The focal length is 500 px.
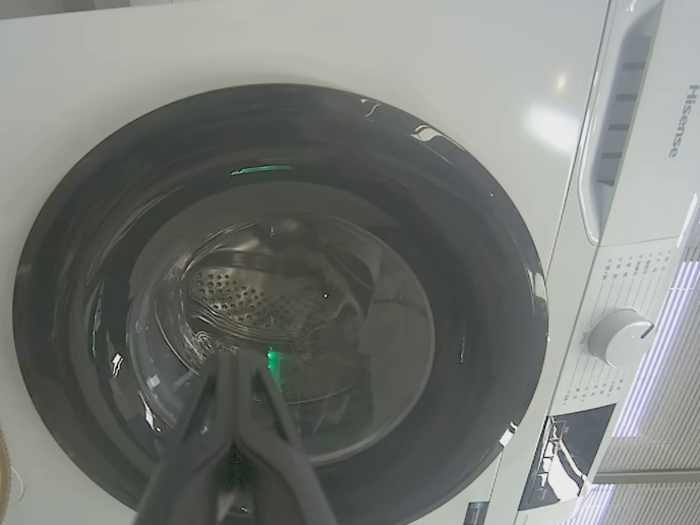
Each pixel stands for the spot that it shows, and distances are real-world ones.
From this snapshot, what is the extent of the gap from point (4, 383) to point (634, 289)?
635 mm

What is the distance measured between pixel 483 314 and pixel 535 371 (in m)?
0.073

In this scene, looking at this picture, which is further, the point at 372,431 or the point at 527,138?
the point at 372,431

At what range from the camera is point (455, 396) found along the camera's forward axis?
0.493m

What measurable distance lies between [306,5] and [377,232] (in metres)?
0.183

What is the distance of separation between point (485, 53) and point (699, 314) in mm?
1762

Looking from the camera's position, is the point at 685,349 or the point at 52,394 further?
the point at 685,349

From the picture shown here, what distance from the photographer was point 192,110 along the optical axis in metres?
0.360

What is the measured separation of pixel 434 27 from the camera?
387 millimetres

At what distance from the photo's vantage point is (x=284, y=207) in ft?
1.445

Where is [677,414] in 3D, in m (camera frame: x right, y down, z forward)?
(1.160, 0.552, 1.958)

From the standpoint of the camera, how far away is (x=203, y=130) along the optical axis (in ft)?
1.206

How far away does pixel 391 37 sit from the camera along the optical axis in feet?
1.264

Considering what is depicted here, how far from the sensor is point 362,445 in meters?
0.531

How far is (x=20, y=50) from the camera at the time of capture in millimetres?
351

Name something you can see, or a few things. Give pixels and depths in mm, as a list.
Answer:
- knob (619,337): 513 mm
- door (85,256): 391 mm

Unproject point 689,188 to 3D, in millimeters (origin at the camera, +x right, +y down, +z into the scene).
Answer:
(282, -60, 480)

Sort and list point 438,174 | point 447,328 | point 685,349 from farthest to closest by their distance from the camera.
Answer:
point 685,349, point 447,328, point 438,174
